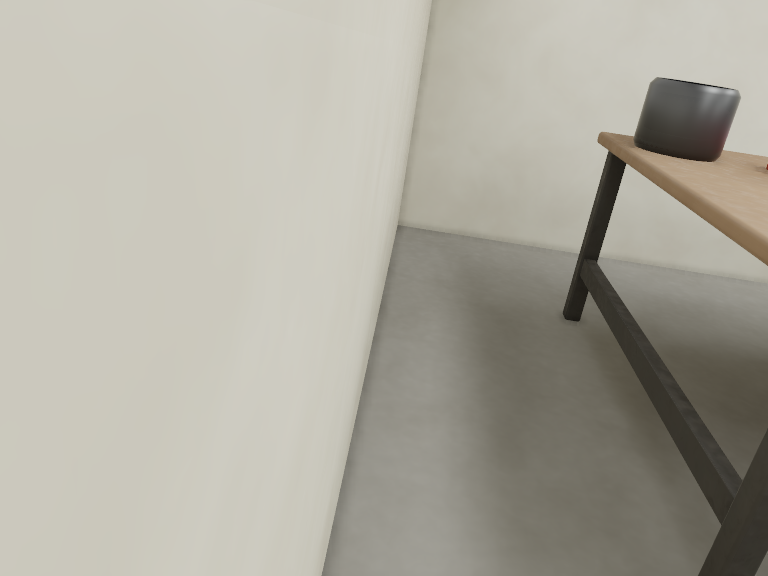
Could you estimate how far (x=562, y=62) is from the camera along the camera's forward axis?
3.275 m

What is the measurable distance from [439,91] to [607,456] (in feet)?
7.334

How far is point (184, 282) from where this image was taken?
191 millimetres

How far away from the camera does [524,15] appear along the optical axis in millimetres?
3203

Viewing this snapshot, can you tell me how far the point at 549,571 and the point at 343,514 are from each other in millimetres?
502

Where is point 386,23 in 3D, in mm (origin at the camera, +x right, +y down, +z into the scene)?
(3, -324, 752)

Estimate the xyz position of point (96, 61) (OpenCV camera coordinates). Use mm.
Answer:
(-57, -45, 121)

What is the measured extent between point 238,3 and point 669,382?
177.8 cm

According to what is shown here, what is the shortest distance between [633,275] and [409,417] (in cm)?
208.5

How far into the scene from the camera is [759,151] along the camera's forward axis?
3.367m

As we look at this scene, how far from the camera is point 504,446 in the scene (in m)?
1.842

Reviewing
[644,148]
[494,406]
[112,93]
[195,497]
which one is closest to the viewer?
[112,93]

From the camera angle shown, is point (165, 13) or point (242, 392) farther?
point (242, 392)

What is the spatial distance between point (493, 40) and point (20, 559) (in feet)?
11.443

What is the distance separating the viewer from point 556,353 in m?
2.446

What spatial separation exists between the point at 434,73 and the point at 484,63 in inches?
10.73

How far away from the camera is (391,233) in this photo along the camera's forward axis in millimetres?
2610

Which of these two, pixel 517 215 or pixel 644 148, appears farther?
pixel 517 215

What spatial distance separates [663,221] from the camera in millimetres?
3561

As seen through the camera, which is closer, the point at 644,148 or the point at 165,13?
the point at 165,13

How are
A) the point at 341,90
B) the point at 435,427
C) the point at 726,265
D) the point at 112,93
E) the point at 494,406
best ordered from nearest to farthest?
the point at 112,93 < the point at 341,90 < the point at 435,427 < the point at 494,406 < the point at 726,265

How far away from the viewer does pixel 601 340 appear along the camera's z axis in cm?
261.4

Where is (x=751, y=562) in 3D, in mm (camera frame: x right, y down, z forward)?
(754, 563, 1258)
